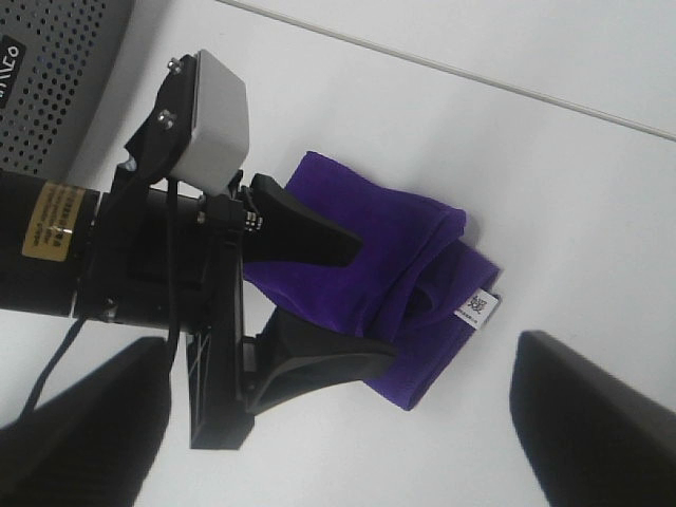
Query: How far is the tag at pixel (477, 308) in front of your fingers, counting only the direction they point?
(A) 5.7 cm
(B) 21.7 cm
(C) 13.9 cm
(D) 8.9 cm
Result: (B) 21.7 cm
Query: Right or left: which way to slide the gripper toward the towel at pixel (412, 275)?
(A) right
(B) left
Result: (A) right
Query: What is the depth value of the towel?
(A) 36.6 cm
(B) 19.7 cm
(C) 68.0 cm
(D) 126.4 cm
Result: (A) 36.6 cm
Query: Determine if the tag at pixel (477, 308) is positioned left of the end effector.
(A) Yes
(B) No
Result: (B) No
